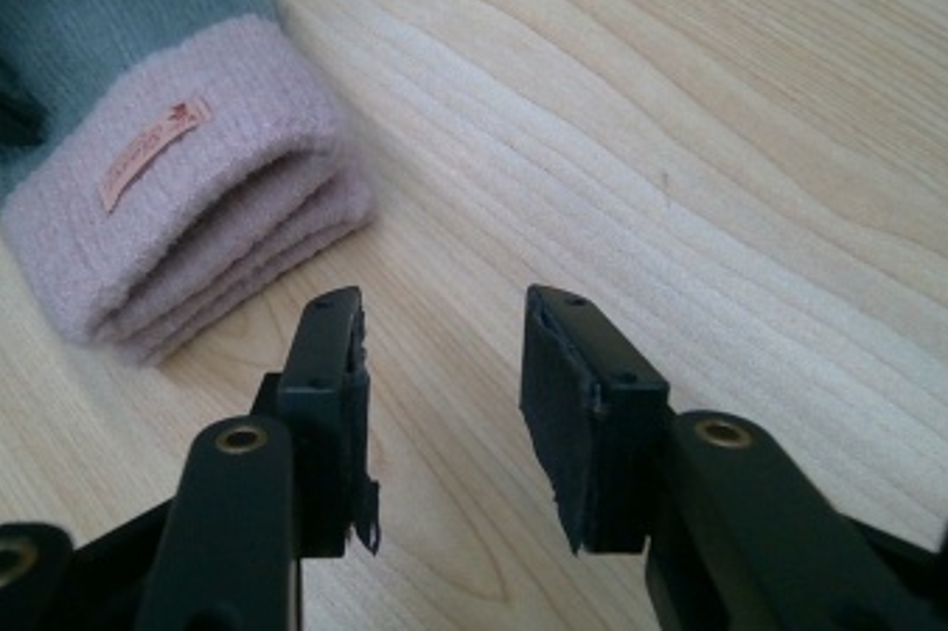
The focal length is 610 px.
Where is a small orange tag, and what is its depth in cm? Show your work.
Location: (189, 113)
Edge pixels: (102, 194), (200, 102)
Size in pixels = √((200 − 102)² + (194 − 102)²) = 134 px
Physical size ≈ 3.0 cm
Distance from the camera = focal length × physical size / size in pixels = 610 × 3.0 / 134 = 13.7 cm
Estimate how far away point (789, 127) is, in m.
0.16
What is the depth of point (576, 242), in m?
0.15
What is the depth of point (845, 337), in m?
0.14
